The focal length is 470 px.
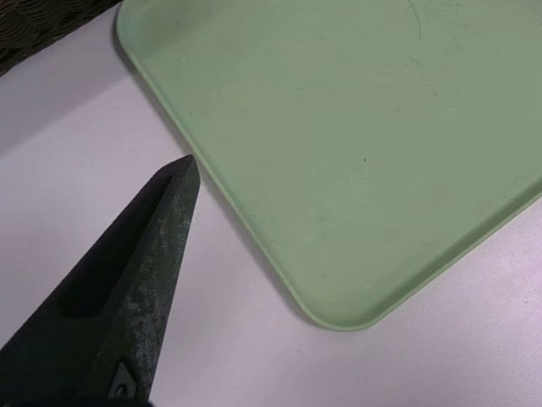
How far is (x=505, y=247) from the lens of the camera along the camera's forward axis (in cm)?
29.1

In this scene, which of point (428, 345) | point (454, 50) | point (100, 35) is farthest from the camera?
point (100, 35)

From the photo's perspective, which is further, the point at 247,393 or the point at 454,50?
the point at 454,50

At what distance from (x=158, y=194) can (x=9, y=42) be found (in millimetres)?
253

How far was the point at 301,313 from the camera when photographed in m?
0.295

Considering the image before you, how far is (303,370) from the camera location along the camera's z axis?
0.290 meters

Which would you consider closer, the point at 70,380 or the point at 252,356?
the point at 70,380

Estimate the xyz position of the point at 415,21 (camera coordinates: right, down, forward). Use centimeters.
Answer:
(10.3, -13.0, 31.9)

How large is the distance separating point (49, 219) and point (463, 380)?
0.279 m

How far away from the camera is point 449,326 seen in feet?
0.939

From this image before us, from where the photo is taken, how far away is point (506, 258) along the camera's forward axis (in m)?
0.290

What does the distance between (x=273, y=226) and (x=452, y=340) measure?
13.4 cm

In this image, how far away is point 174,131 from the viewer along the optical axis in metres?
0.321

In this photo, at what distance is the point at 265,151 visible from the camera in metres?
0.313

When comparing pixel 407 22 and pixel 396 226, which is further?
pixel 407 22

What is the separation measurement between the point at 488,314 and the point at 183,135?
229 mm

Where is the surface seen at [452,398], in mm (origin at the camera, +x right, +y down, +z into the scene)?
(113, 121, 279)

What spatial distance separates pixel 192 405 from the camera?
0.292 metres

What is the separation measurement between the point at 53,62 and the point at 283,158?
16.9cm

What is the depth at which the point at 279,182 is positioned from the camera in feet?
1.013

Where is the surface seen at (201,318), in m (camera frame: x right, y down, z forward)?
(-0.041, 0.071, 0.300)

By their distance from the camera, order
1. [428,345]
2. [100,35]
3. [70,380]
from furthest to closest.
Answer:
[100,35] > [428,345] > [70,380]

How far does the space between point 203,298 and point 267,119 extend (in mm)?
122
